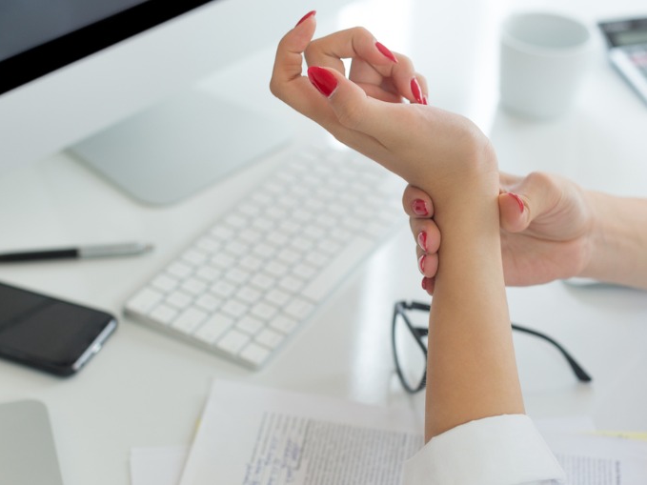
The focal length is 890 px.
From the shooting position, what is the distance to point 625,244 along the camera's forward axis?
80 centimetres

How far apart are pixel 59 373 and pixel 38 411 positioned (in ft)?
0.15

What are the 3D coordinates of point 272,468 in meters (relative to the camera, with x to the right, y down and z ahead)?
(-0.04, 0.16, 0.65)

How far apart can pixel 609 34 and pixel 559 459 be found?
27.2 inches

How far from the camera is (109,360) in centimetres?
74

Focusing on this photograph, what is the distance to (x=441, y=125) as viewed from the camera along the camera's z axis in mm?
642

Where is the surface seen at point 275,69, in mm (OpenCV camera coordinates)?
(-35, -127, 653)

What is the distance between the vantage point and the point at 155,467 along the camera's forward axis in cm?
65

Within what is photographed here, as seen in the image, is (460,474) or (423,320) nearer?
(460,474)

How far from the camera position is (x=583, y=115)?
1058 millimetres

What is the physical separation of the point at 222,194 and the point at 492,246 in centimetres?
33

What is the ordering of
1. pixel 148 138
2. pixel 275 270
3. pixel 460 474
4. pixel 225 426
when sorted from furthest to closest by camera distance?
pixel 148 138, pixel 275 270, pixel 225 426, pixel 460 474

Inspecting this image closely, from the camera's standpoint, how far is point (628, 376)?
0.74 meters

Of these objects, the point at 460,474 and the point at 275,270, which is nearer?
the point at 460,474

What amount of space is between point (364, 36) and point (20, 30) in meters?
0.27

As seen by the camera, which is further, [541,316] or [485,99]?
[485,99]

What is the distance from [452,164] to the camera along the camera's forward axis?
0.67 m

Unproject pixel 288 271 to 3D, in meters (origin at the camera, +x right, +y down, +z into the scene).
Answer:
(-0.03, 0.03, 0.81)

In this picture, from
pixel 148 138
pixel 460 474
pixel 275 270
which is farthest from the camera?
pixel 148 138

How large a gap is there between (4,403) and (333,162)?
1.37 ft

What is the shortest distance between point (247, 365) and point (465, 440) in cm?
22

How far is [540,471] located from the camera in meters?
0.58

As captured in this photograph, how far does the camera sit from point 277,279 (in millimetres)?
801
